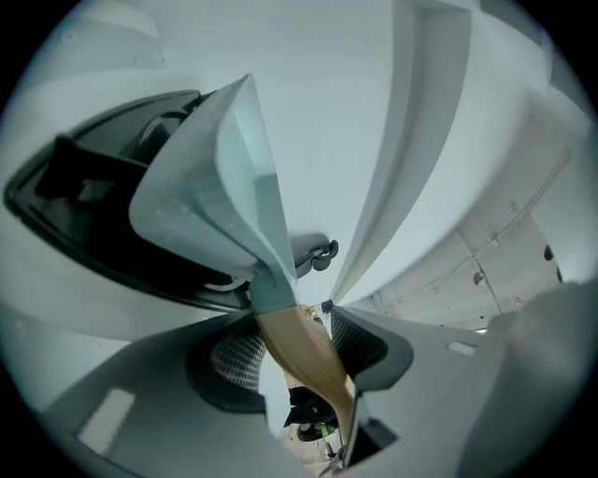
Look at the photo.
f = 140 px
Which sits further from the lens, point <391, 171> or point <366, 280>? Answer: Of the pair point <366, 280> and point <391, 171>, the one farther out is point <366, 280>.
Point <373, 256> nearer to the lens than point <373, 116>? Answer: No.
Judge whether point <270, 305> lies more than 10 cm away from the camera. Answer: No.
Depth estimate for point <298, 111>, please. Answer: Point <298, 111> is at a depth of 29.2 cm.
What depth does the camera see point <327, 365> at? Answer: Point <327, 365> appears at a camera distance of 6.1 cm.
